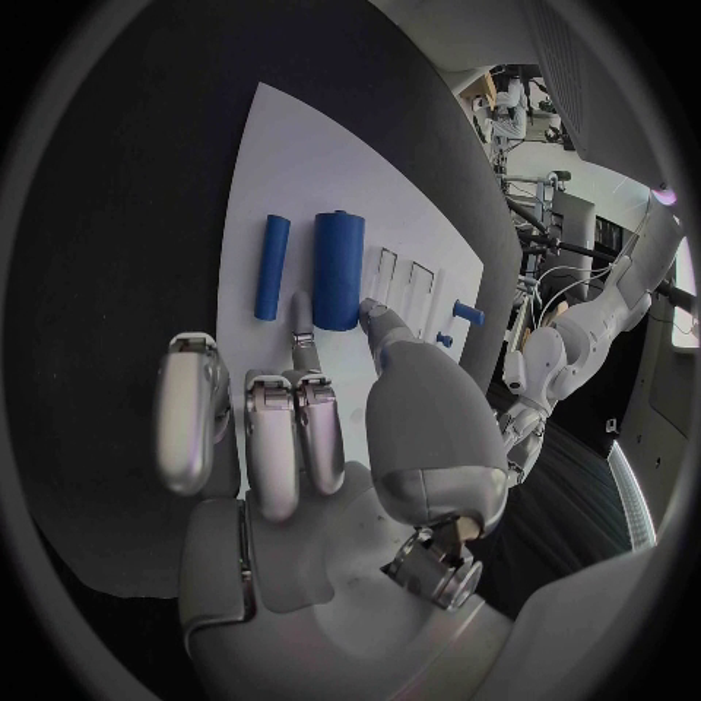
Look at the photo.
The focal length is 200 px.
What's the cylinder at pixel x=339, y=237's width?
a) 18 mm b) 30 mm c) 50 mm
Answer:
b
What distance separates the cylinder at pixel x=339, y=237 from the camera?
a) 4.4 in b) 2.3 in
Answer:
a
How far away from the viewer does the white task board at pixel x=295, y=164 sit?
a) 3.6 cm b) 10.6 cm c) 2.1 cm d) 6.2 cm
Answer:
b
